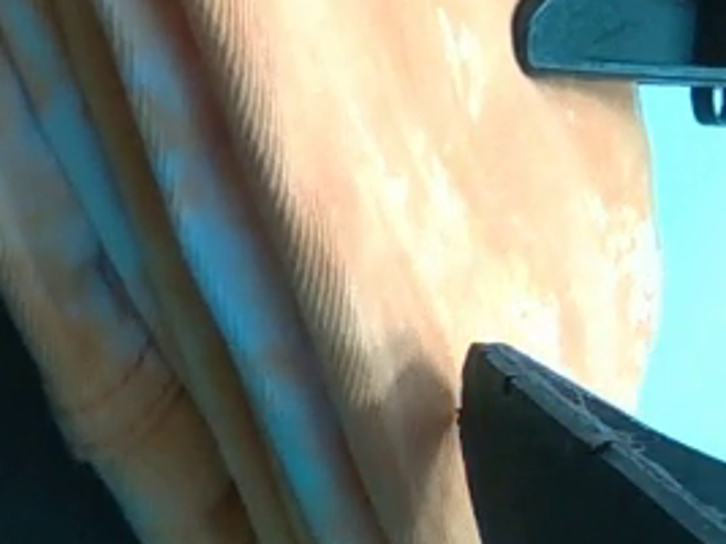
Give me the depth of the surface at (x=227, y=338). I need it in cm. 14 centimeters.
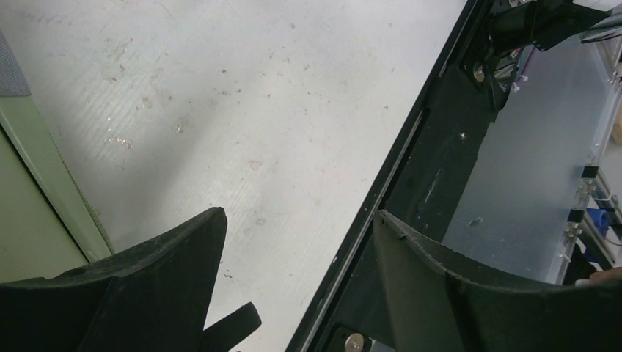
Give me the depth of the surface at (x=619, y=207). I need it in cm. 81 centimeters.
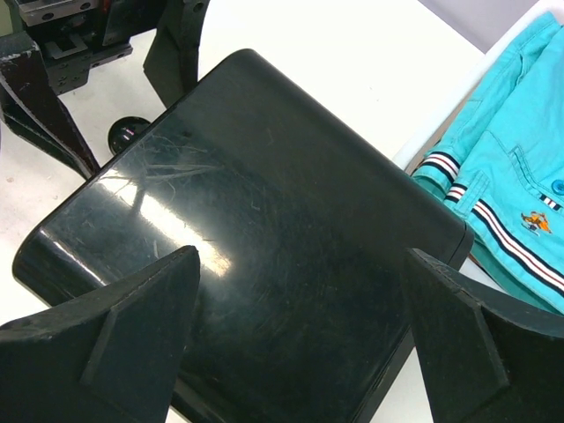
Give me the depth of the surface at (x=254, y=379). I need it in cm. 19 centimeters.
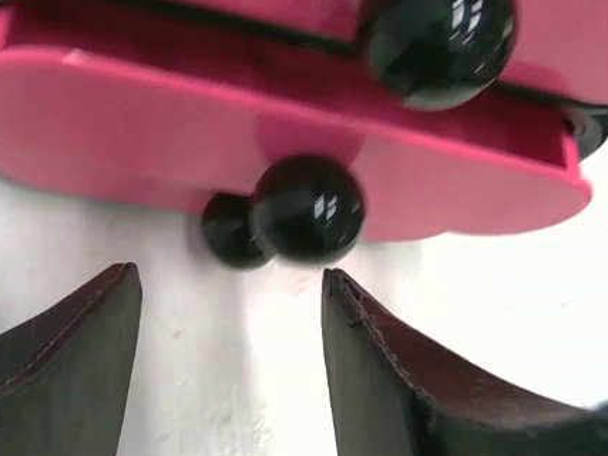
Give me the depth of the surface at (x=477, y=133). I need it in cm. 18 centimeters.
